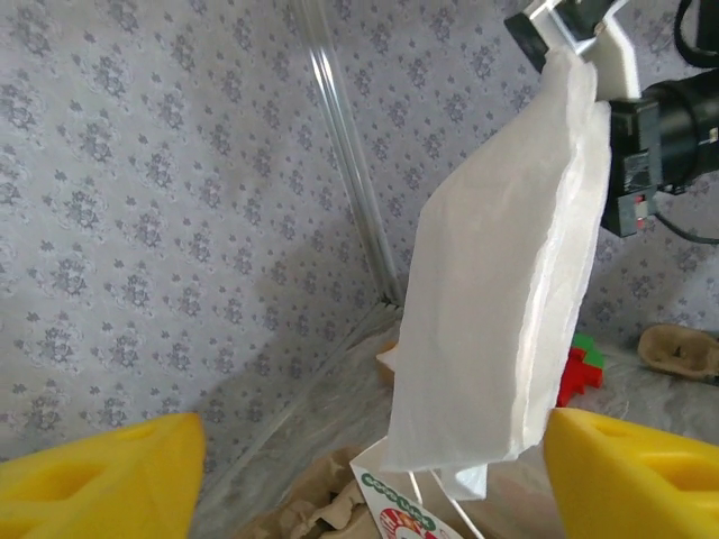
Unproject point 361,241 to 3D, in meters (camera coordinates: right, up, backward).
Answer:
(-0.009, 0.065, -1.014)

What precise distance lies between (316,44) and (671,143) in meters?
0.703

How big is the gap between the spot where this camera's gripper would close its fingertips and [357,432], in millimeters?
712

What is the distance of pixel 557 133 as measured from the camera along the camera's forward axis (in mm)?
177

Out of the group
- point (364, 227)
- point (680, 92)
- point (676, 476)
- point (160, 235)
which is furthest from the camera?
point (364, 227)

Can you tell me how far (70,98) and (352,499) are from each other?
58.5 centimetres

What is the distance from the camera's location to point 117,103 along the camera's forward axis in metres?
0.572

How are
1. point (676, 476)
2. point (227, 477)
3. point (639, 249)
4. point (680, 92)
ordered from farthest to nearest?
1. point (227, 477)
2. point (639, 249)
3. point (680, 92)
4. point (676, 476)

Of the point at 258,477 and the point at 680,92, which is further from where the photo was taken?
the point at 258,477

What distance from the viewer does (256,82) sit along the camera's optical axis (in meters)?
0.736

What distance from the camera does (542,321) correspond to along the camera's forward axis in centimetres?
15.9

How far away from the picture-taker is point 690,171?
24.8 cm

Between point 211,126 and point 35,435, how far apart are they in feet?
1.584

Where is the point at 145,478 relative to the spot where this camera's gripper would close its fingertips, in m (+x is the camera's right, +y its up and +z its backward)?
(-0.038, 0.001, 0.021)

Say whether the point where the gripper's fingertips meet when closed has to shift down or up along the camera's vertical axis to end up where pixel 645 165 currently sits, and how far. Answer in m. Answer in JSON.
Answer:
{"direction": "up", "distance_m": 0.087}

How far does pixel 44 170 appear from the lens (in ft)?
1.696

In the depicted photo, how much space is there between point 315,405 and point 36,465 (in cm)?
80.1

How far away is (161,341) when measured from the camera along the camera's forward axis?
65.9cm

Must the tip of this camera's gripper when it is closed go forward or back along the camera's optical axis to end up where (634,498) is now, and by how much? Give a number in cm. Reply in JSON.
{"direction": "back", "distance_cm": 2.9}

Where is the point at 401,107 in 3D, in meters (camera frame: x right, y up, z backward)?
(0.067, 0.297, -0.801)

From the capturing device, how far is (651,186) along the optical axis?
0.224 metres

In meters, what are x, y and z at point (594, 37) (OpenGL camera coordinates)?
(0.118, 0.120, -0.224)

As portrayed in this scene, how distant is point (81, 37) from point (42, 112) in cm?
10.7

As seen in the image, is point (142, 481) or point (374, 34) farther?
point (374, 34)

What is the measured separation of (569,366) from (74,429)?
0.727 metres

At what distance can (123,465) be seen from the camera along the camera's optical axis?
6.9 cm
